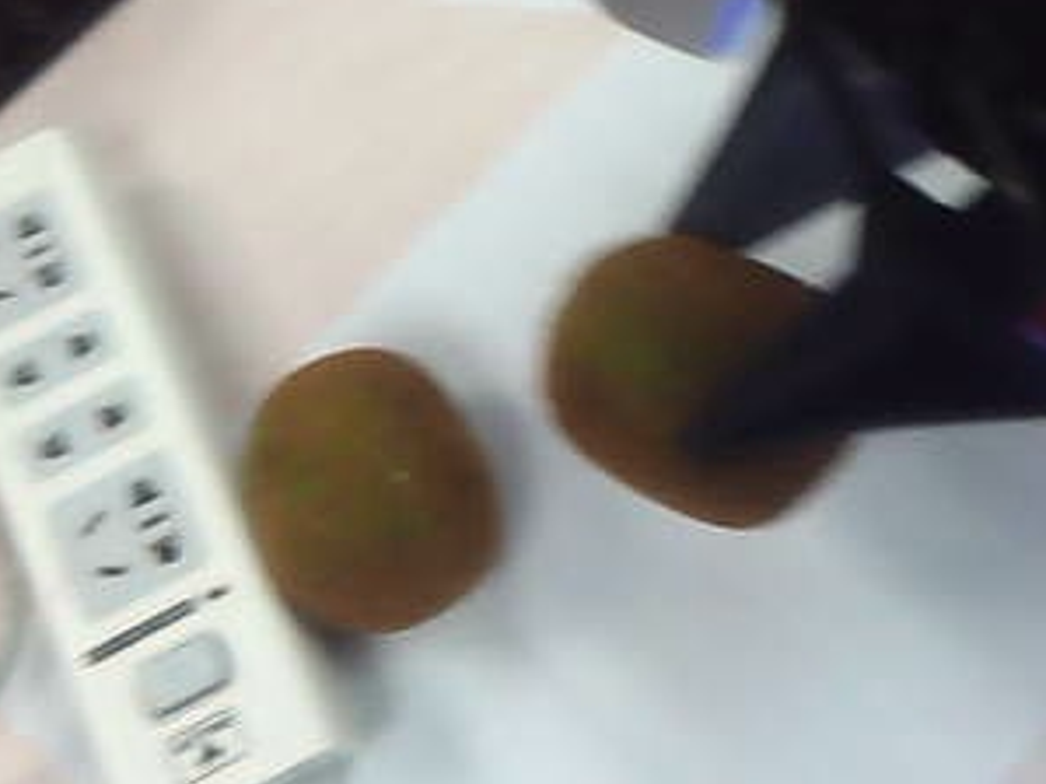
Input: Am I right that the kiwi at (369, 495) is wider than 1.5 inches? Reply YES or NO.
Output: YES
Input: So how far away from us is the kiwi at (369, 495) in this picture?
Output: 14.6 inches
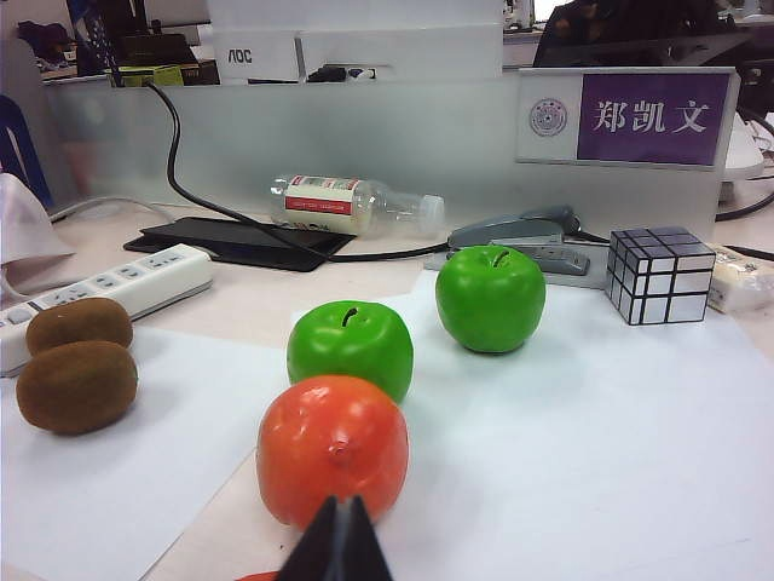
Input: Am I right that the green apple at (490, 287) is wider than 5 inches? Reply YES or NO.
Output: NO
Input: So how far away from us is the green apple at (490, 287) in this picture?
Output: 14.8 inches
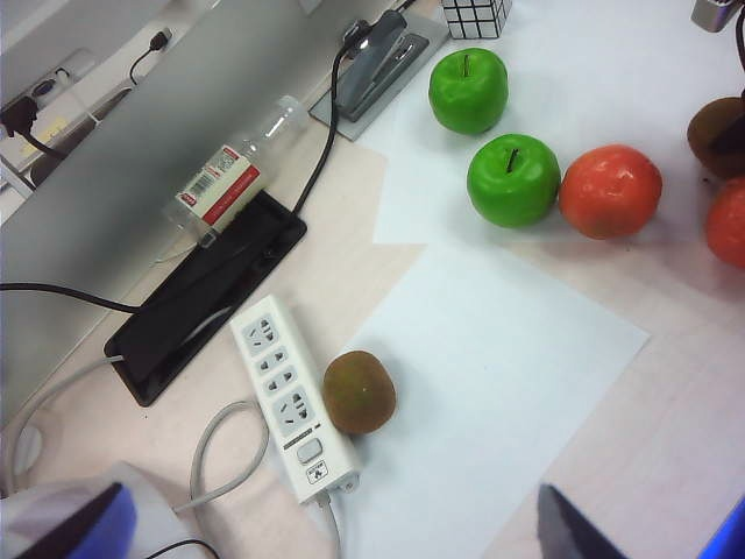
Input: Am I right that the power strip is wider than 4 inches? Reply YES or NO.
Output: NO
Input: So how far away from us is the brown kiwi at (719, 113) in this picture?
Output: 16.9 inches
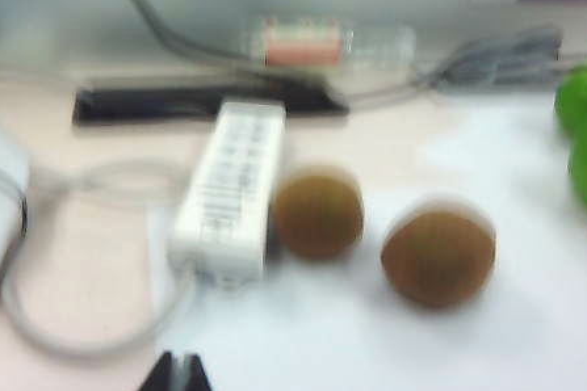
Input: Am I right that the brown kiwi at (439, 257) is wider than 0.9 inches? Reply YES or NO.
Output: YES
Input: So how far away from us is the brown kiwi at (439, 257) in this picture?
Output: 12.6 inches
